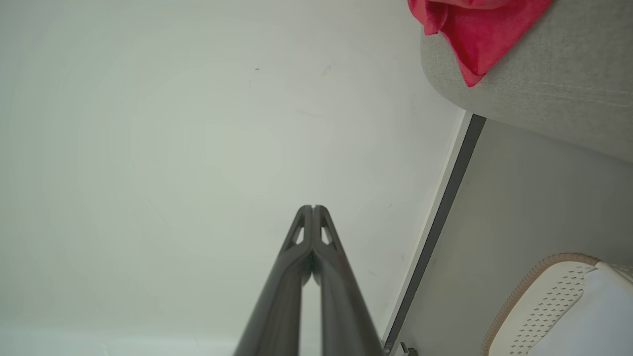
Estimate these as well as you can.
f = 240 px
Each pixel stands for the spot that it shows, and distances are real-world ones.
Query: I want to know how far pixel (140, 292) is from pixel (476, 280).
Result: Approx. 107.7 cm
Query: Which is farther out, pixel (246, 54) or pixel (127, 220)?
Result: Pixel (127, 220)
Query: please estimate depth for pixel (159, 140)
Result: Approx. 60.3 cm
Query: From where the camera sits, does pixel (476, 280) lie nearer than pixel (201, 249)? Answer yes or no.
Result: Yes
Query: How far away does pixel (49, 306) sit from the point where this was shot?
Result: Approx. 84.1 cm
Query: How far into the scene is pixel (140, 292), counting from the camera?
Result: Approx. 84.1 cm
